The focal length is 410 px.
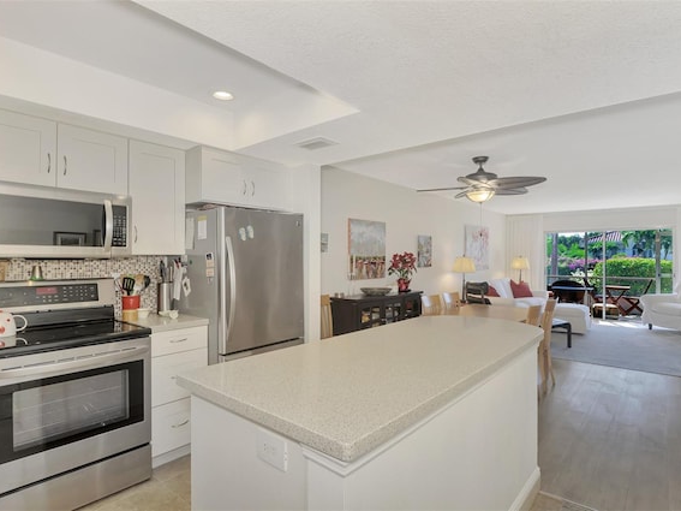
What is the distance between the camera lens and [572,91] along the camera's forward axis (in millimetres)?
1973

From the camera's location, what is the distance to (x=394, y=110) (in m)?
2.29

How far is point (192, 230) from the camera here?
3080mm

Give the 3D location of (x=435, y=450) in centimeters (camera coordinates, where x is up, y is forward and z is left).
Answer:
(-65, 134, -32)

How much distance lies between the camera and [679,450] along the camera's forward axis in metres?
2.78

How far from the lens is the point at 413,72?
6.10 feet

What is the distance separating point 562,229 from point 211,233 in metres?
8.14

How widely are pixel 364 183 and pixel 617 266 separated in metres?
6.53

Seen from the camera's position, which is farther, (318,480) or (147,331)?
(147,331)

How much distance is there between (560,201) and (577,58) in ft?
19.5

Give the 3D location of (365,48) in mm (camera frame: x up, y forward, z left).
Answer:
(851, 1673, -105)

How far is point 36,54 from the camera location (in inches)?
86.1

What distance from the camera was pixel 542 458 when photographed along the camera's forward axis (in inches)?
106

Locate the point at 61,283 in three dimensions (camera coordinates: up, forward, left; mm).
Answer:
(-179, 2676, 1799)

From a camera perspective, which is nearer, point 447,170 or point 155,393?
point 155,393

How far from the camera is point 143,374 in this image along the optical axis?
8.22 feet

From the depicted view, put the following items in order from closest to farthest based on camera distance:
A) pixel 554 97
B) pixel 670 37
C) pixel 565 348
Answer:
pixel 670 37 → pixel 554 97 → pixel 565 348

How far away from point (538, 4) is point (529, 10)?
4 cm

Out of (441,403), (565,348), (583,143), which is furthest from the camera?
(565,348)

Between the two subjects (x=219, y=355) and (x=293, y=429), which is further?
(x=219, y=355)

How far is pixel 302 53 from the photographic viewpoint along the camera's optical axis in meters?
1.73

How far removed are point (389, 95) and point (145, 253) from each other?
1.99 meters

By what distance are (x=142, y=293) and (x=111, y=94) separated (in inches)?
57.0
